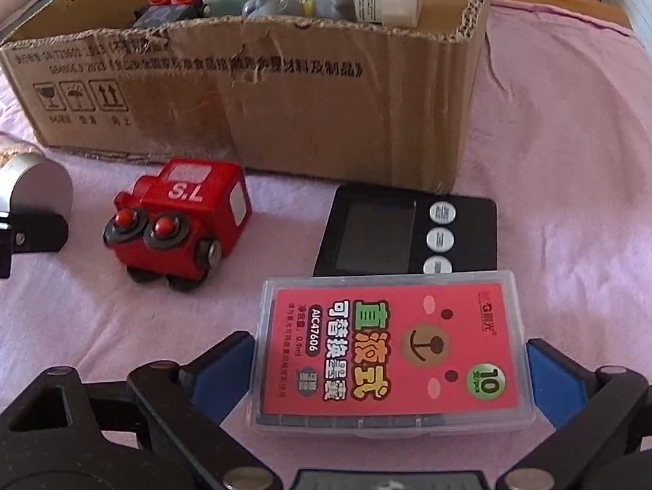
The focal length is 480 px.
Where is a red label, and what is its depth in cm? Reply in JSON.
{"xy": [391, 359], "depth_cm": 13.0}
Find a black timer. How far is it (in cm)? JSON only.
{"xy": [407, 234], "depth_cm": 18.9}
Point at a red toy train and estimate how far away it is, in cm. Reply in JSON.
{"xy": [179, 224], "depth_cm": 16.6}
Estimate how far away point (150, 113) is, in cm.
19.8
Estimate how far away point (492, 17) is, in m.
0.33
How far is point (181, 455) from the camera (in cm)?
6.1
